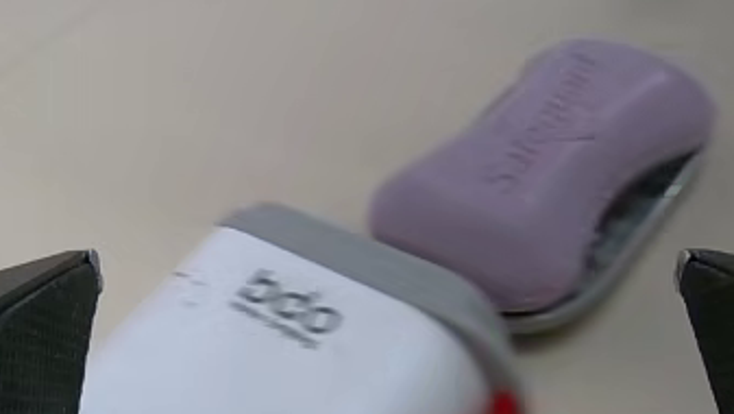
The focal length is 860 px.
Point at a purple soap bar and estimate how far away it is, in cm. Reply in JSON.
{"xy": [506, 205], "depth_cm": 16.3}
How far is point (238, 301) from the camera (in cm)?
14.7
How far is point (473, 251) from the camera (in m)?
0.166
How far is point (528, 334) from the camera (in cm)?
17.0
